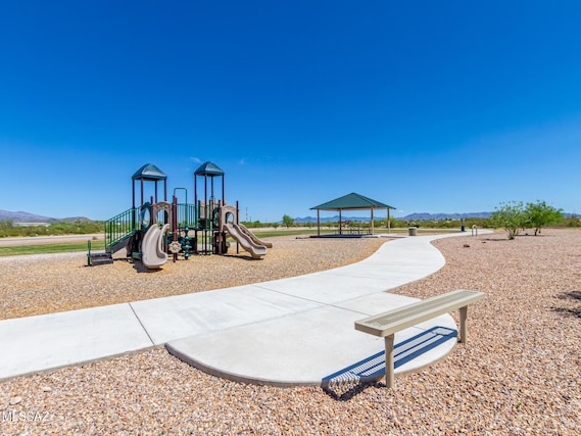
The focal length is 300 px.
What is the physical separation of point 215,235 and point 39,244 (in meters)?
15.9

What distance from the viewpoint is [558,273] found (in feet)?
26.5

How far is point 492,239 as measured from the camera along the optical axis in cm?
2060

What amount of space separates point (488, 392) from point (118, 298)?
625 centimetres

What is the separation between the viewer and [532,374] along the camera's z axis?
3.01 metres

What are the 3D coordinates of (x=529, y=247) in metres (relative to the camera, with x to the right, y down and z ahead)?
(11.42, 1.43, 14.65)

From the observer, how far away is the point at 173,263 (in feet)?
34.9

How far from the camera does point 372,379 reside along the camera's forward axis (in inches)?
114

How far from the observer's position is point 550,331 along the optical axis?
13.5 ft

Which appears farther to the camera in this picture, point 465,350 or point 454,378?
point 465,350

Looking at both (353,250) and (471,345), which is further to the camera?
(353,250)

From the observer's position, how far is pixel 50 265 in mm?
10164

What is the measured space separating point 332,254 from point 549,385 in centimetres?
1017

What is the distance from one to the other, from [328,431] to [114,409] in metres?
1.75

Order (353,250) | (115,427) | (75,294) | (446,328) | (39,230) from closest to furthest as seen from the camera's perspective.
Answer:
1. (115,427)
2. (446,328)
3. (75,294)
4. (353,250)
5. (39,230)

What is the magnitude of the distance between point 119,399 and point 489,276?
8.41m

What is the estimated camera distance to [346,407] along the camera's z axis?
8.31ft

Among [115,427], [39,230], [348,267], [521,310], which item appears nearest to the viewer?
[115,427]

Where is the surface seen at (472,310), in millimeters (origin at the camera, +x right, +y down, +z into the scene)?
(3040, 1560, 5118)

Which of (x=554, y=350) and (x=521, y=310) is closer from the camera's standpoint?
(x=554, y=350)

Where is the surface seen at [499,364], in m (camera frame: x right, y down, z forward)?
(2.21, 1.55, 3.23)

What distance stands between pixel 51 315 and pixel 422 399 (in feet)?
18.1

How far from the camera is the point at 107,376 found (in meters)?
3.03
